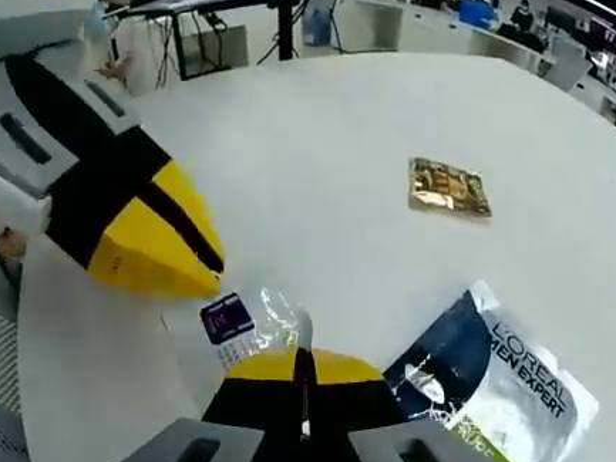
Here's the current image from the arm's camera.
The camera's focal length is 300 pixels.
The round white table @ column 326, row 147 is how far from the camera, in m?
0.249 metres
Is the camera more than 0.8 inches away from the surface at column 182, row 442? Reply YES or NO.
YES
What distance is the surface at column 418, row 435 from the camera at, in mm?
55 millimetres
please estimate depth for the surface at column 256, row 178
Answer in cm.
21.7 centimetres
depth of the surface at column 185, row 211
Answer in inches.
4.4 inches
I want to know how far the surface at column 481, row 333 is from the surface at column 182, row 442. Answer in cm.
13.8 centimetres
